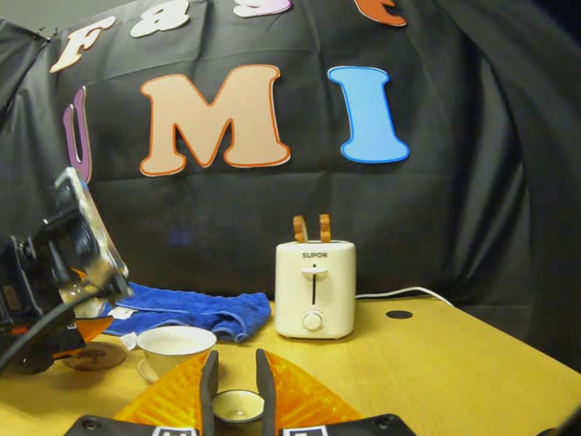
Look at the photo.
- What's the distance from my viewpoint to point (336,350), in centimeters? Number only.
= 36.1
- Can you estimate how far point (442,117) is from point (305,95), in centimeters? Number only.
= 36.7
- For this image, determine the depth of point (420,319). (Unit: centimeters) Number only.
= 47.5
- How far apart are point (336,350) and point (93,87) in real space, point to point, in centimeters? Number only.
= 108.4
- Need depth of point (442,117) from the camera. (Unit: centimeters) Number only.
= 60.0
- What's the depth of point (369,296) in this frame, in centimeters? Number only.
= 63.6
- Give me the range from the camera to point (93,87). (Unit: centimeters) Number only.
= 66.3
- How far from the camera would you say point (305,95) is, in centimeters? Number only.
= 63.7
